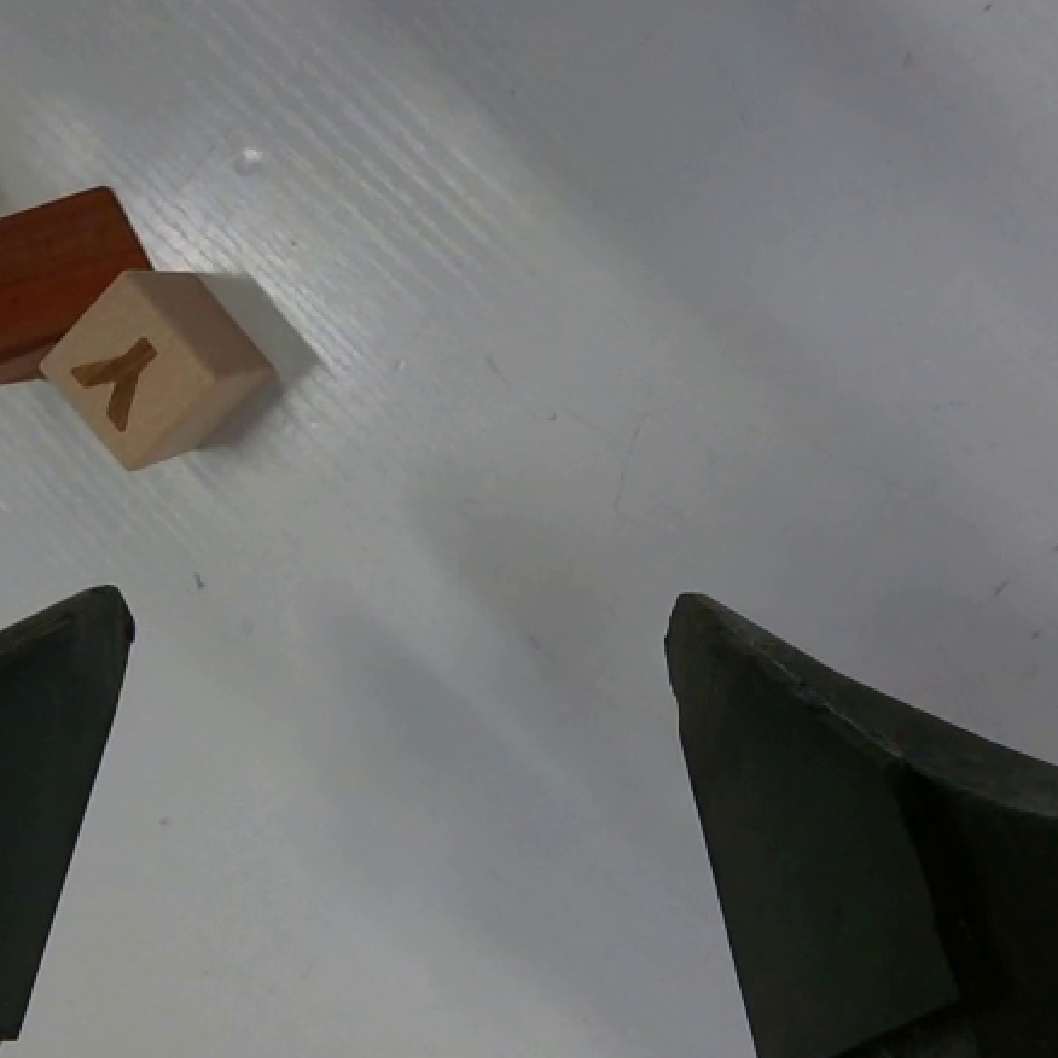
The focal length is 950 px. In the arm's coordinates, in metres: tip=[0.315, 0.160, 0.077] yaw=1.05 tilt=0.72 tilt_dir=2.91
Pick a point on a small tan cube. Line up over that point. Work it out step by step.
Small tan cube: at (153, 365)
Spot straight below the gripper: (478, 523)
Error right in the image ≈ -0.062 m
Error up in the image ≈ 0.036 m
Image right, in the arm's axes = (cos(yaw), sin(yaw)) = (cos(1.05), sin(1.05)) = (0.498, 0.867)
Image up, in the arm's axes = (-sin(yaw), cos(yaw)) = (-0.867, 0.498)
Move = error right × image right + error up × image up = -0.062 × (0.498, 0.867) + 0.036 × (-0.867, 0.498) = (-0.062, -0.036) m
New position = tip + move = (0.315, 0.160) + (-0.062, -0.036) = (0.253, 0.124) m
Distance to move = √((-0.062)² + (-0.036)²) = 0.072 m
Lined up before the move (within 0.02 m)? 0.072 ≥ 0.02, so no
